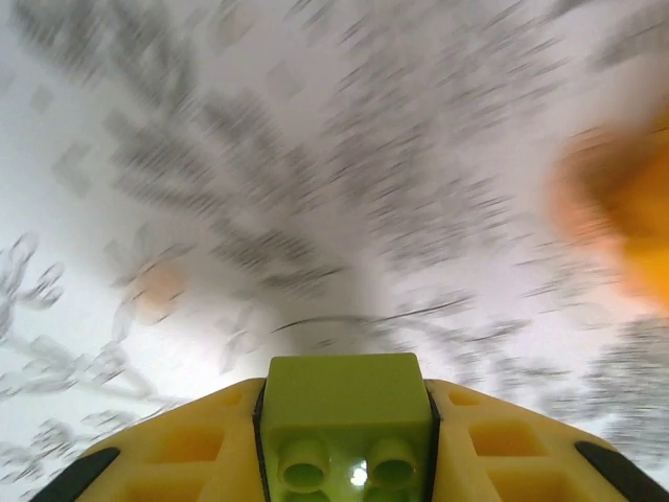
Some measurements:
If I'm looking through this camera, how far away is the floral table seen at (314,157)? (in millimeters) Digits only. -> 110
Between the lime brick seen at (345,413) and the surface at (361,331), which is nearer the lens? -> lime brick seen at (345,413)
Nearer to camera: the surface at (198,117), or the surface at (317,392)? -> surface at (317,392)
Find the depth of the surface at (560,86). (in millimeters) Digits only. -> 122
How far does the camera sit from the surface at (379,234)? (in millimeters) Digits only. -> 121
Are the camera and the surface at (442,374) separated by more than 75 millimetres? -> Yep.
